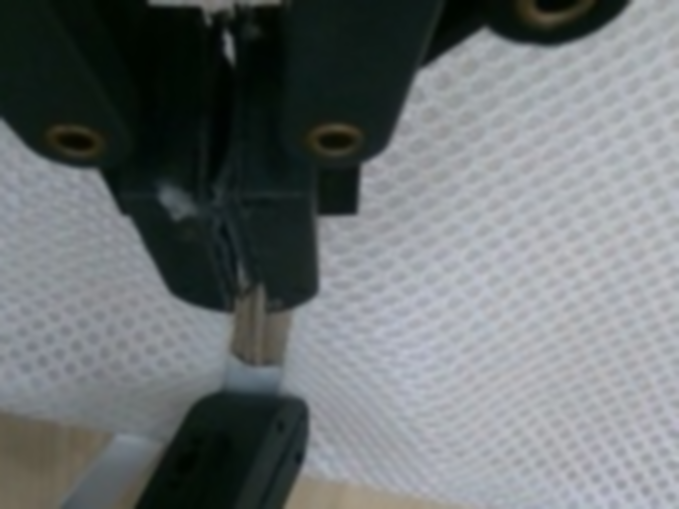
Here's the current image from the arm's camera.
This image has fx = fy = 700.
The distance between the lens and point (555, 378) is 15 cm.
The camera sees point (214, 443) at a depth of 14 cm.
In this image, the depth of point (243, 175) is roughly 8 cm.
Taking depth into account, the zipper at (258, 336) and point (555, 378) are 6 cm apart.
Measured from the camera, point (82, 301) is 14 cm away.
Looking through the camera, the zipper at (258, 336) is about 15 cm away.
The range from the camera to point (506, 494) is 17 cm.
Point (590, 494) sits 17 cm from the camera.
